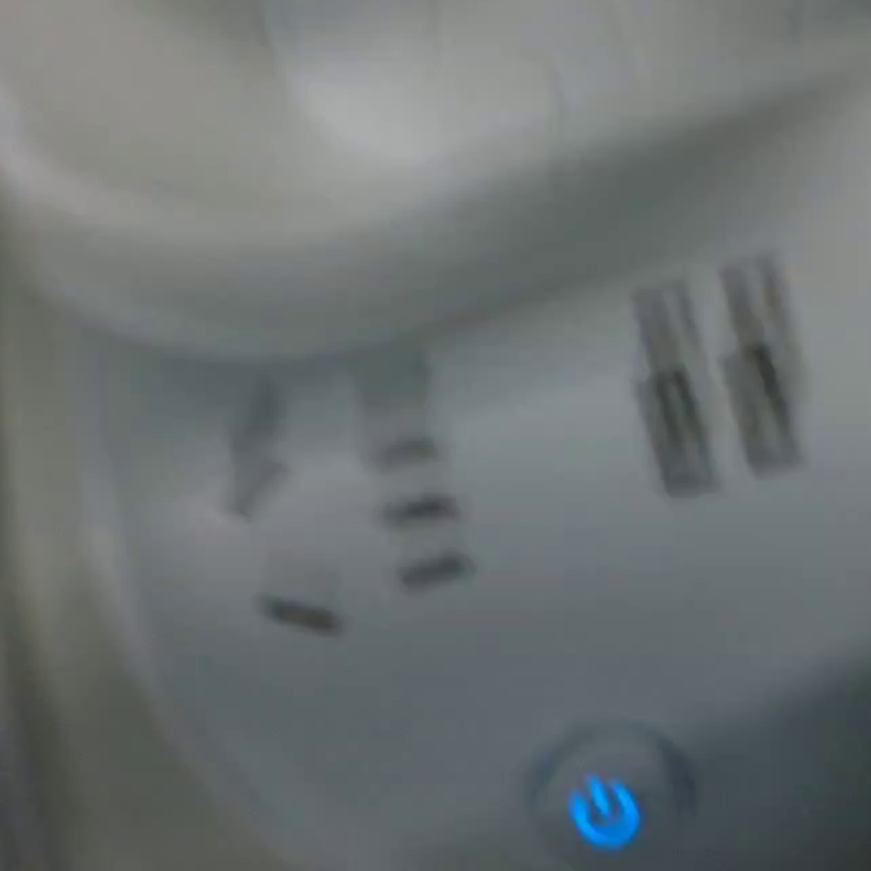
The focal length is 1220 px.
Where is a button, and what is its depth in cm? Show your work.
Location: (611, 798)
Opposite edges: (532, 809), (690, 776)
Size in the image = √((690 − 532)² + (809 − 776)²) = 161 px
Actual size ≈ 1.6 cm
Depth = focal length × actual size ÷ size in the image = 1220 × 1.6 ÷ 161 = 12.1 cm
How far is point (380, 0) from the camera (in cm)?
13.3
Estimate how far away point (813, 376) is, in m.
0.121
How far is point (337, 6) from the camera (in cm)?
13.3
